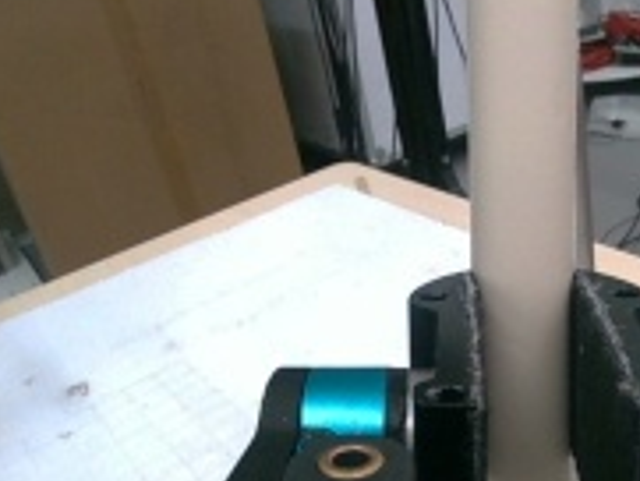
Between the spot at <100, 458> and the spot at <281, 12>, the lens is nearest to the spot at <100, 458>.
The range from the camera to the spot at <242, 291> is 2 feet.
Relative to the camera, the spot at <167, 76> sits at a depth of 7 feet.
The photo places the spot at <65, 270> at a depth of 7 feet.
From the viewpoint of this photo, the spot at <97, 54> is 7 feet away.
Going straight from the spot at <65, 270> to the spot at <281, 12> covers 3 feet.
The z-distance from the camera to the spot at <37, 58> is 6 feet.
